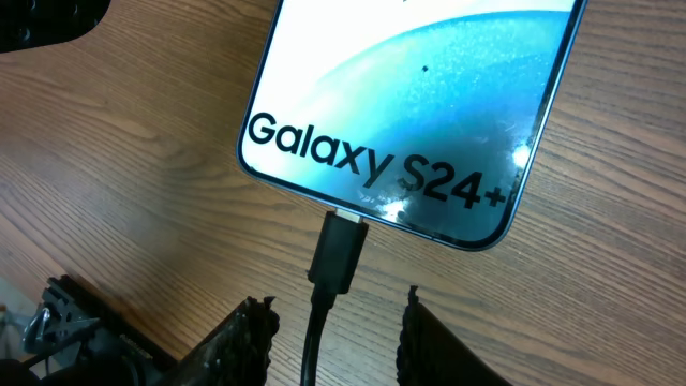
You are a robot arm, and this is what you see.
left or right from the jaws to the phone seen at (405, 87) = Right.
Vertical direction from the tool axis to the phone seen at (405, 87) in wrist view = Up.
